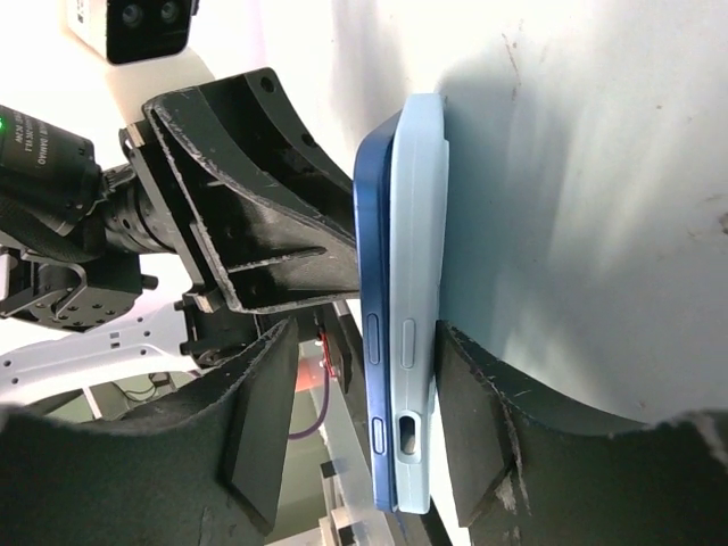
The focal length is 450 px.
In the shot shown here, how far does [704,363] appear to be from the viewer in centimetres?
8.2

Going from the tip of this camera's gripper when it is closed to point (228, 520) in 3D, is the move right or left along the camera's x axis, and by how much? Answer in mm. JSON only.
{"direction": "left", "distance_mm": 23}

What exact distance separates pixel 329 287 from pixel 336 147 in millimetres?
159

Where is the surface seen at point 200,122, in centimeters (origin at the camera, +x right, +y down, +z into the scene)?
(-6.8, -6.2, 17.8)

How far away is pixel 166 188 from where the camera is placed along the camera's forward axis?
19.7cm

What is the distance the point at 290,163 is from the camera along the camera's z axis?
20.9 centimetres

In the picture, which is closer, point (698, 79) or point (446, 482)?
point (698, 79)

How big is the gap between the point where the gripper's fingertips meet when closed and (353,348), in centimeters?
27.6

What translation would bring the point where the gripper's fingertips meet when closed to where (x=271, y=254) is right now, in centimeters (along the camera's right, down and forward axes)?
(-4.2, -2.7, 5.0)

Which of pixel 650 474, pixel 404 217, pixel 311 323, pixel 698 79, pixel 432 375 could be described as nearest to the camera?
pixel 650 474

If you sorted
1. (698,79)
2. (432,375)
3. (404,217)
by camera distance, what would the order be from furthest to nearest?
(432,375)
(404,217)
(698,79)

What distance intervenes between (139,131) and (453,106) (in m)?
0.130

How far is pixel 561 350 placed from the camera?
0.404 feet

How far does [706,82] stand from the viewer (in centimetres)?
7.2

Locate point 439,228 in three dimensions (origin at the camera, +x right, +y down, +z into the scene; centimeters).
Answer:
(1.9, -1.3, 12.1)

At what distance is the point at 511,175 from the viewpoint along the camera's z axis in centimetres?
12.8

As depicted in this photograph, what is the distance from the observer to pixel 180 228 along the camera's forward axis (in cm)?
20.0

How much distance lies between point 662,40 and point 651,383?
6.8 centimetres

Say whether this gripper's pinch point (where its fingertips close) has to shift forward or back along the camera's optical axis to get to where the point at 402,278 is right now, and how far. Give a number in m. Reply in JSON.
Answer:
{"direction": "back", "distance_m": 0.026}

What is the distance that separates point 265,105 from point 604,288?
16.8cm

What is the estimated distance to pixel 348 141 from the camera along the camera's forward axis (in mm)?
289

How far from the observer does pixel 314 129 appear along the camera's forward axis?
1.270 ft

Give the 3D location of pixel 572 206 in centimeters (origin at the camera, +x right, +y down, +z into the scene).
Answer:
(4.9, -1.7, 10.7)

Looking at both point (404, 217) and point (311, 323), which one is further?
point (311, 323)

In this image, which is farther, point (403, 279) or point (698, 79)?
point (403, 279)

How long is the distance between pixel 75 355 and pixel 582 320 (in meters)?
0.459
